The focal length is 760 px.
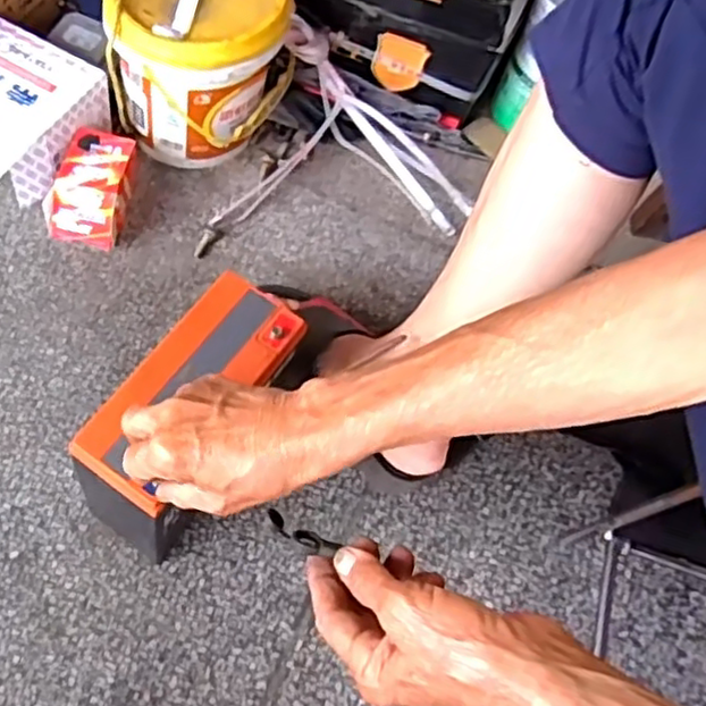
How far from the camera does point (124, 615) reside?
1.927 feet

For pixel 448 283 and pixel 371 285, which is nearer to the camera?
pixel 448 283

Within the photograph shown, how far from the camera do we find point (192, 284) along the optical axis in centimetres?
74.9

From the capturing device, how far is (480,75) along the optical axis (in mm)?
838

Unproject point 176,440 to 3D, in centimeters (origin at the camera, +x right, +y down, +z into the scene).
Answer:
(-9.7, 4.8, 39.8)

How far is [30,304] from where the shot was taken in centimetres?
69.6

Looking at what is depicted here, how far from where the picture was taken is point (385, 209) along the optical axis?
2.757 ft

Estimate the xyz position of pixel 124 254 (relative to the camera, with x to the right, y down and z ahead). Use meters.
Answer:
(-0.237, -0.101, 0.747)

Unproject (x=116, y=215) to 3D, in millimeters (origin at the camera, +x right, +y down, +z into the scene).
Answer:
(-237, -137, 718)

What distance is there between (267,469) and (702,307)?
0.684 feet

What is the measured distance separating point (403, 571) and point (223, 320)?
22.7 cm

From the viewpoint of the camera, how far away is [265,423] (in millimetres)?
407

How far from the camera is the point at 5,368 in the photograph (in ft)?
2.17

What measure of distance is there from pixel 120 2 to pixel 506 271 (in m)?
0.44

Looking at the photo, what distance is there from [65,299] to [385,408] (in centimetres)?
44.4

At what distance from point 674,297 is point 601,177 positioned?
0.18 meters

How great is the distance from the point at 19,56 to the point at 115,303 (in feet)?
0.90

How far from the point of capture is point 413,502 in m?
0.69

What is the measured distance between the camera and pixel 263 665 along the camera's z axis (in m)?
0.60
